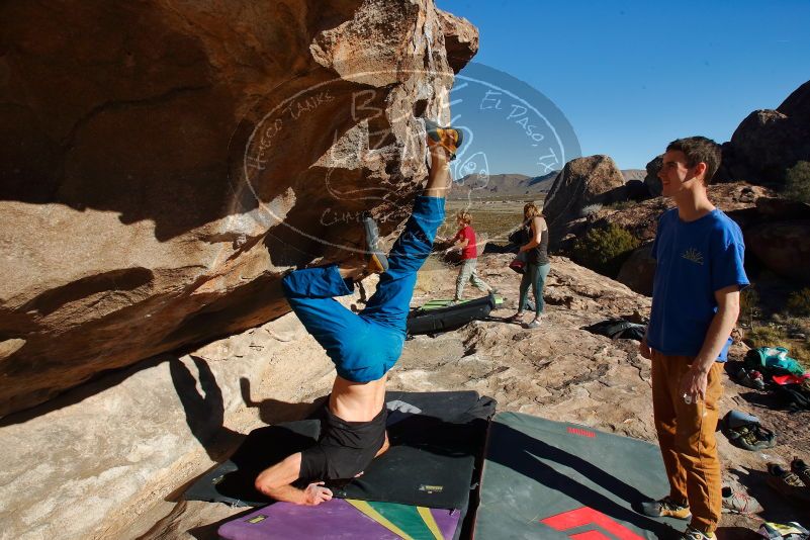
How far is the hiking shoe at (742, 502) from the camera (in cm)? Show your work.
Edge pixels: (722, 507), (762, 507)
Physical size across the line of sight ~ 23.4 cm
Size in the image = 762 - 722 = 40 px
Focal length ~ 500 px
Depth = focal length * physical size / size in the image = 500 * 23.4 / 40 = 292.5 cm
